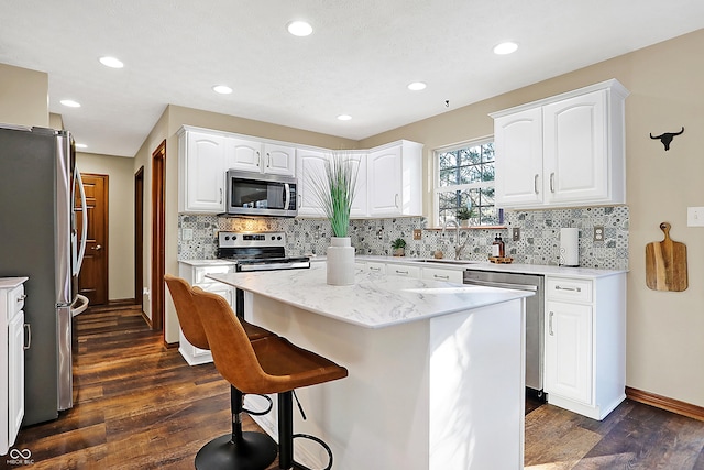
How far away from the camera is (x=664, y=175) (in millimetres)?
2652

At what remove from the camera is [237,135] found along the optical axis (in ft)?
13.3

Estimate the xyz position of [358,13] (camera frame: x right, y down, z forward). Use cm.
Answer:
(4, -129, 233)

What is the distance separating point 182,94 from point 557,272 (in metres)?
3.46

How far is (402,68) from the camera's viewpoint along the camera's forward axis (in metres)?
3.10

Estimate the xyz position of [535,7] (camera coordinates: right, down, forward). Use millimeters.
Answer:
(1033, -1284, 2244)

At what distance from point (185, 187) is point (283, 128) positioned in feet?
4.76

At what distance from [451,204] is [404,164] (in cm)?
66

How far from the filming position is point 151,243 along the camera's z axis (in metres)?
4.83

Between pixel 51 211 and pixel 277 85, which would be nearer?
pixel 51 211

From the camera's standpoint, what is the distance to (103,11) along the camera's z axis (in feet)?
7.57

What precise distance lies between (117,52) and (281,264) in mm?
2189

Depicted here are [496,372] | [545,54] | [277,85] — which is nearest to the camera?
[496,372]

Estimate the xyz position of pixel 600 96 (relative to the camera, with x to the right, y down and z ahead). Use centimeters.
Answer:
(168, -94, 269)

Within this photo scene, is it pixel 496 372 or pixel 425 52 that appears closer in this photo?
pixel 496 372

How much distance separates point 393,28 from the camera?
2496 mm

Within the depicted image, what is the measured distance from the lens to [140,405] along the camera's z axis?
8.76ft

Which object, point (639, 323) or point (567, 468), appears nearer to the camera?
point (567, 468)

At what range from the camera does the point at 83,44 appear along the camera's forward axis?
2711mm

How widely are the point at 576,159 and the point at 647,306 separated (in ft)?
3.67

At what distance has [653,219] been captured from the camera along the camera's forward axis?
2689mm

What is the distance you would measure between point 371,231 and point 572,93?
2915 mm

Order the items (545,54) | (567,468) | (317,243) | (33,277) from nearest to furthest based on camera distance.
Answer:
(567,468) → (33,277) → (545,54) → (317,243)
